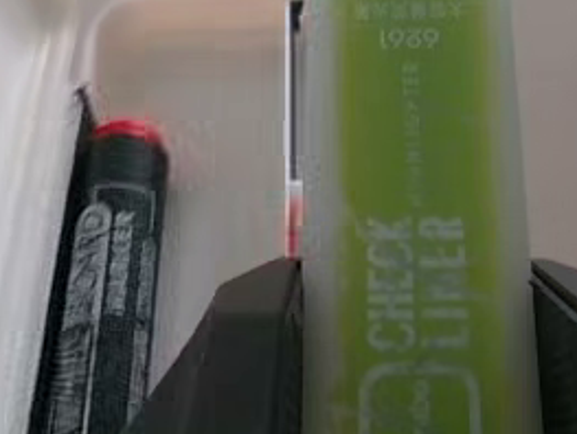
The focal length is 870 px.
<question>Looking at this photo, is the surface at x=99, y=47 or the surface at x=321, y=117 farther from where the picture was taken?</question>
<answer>The surface at x=99, y=47</answer>
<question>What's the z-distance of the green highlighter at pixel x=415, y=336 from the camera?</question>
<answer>Around 8.3 cm</answer>
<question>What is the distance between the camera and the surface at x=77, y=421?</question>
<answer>Around 16.3 cm</answer>
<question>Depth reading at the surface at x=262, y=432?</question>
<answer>Around 6.5 cm</answer>
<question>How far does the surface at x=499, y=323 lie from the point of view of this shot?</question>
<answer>Around 8.3 cm</answer>
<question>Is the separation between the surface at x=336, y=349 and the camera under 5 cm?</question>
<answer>No</answer>
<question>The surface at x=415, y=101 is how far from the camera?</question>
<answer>Around 9.4 cm</answer>
